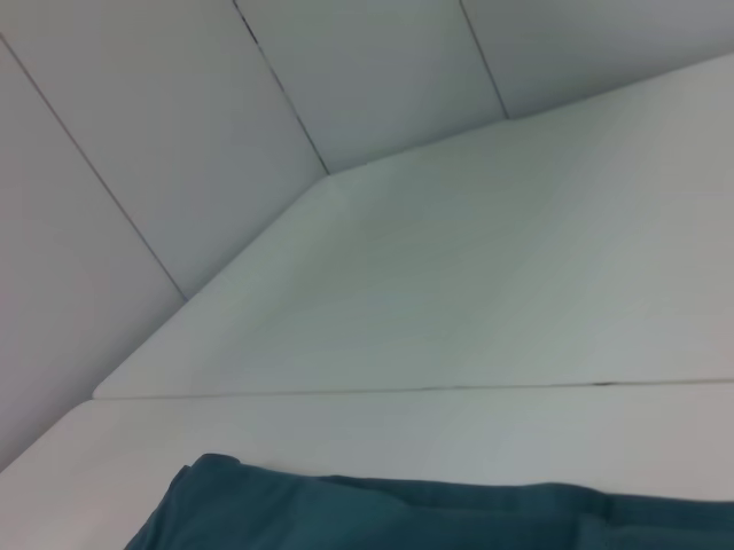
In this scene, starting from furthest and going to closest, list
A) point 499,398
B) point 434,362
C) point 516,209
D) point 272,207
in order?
point 272,207
point 516,209
point 434,362
point 499,398

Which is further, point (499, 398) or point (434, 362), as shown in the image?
point (434, 362)

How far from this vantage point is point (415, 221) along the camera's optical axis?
877mm

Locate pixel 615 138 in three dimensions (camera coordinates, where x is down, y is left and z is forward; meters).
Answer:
(-0.159, -0.272, 0.789)

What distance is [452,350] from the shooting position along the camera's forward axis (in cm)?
57.6

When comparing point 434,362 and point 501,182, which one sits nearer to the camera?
point 434,362

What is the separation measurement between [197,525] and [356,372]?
0.182m

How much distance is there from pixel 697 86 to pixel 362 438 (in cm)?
57.4

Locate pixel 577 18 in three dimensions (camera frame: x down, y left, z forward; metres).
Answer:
(-0.337, -0.264, 0.908)

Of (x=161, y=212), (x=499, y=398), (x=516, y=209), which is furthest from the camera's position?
(x=161, y=212)

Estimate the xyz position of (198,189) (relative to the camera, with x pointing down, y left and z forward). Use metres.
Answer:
(-0.142, 0.278, 1.109)

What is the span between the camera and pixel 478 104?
3.466ft

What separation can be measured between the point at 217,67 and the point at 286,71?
0.122m

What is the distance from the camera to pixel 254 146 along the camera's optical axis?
1193 mm

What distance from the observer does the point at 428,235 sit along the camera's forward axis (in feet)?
2.673

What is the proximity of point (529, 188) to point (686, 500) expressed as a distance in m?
0.485

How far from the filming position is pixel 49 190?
37.10 inches

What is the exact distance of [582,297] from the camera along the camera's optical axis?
55.0cm

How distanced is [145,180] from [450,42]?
0.494 m

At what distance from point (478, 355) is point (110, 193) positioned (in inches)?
26.44

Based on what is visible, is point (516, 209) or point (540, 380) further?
point (516, 209)

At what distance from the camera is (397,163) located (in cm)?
114.4

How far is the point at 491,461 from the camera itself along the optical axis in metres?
0.443
